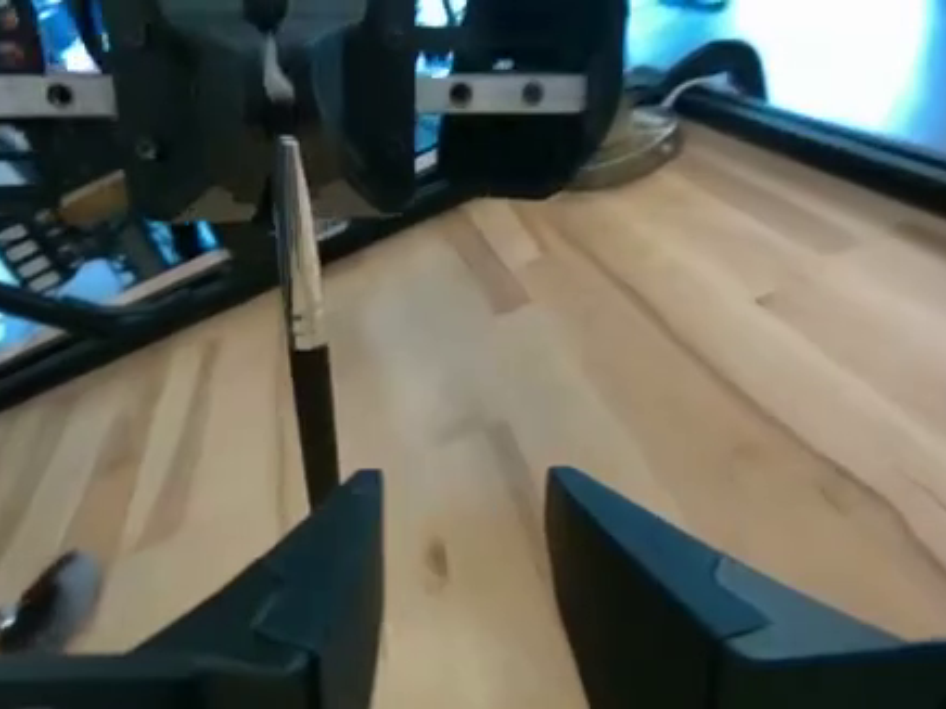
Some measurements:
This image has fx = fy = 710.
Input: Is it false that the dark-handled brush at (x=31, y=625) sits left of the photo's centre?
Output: no
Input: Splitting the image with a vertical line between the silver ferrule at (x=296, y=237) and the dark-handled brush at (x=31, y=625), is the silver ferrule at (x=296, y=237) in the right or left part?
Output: right
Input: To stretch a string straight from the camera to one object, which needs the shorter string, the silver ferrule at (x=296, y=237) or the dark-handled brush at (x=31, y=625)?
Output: the silver ferrule
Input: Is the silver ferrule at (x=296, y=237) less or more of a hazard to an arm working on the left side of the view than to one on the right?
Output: more
